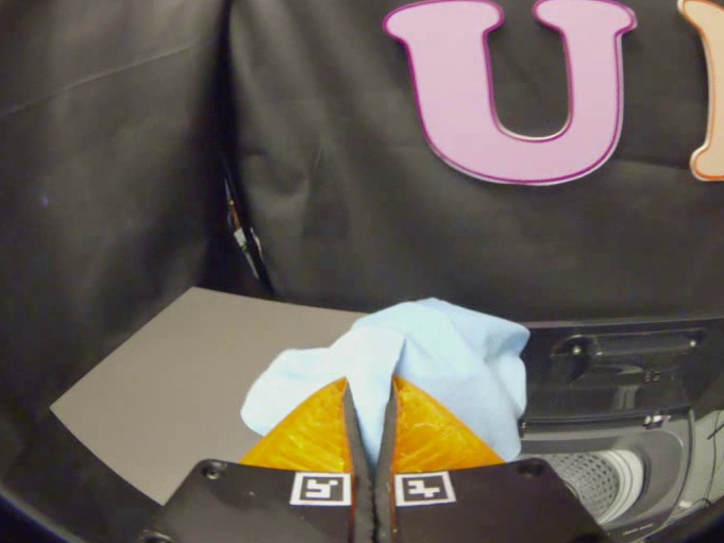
the grey tabletop seen at (181, 386) z distance from camera = 11.3 inches
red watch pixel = no red watch in view
range to pixel (270, 85) = 15.9 inches
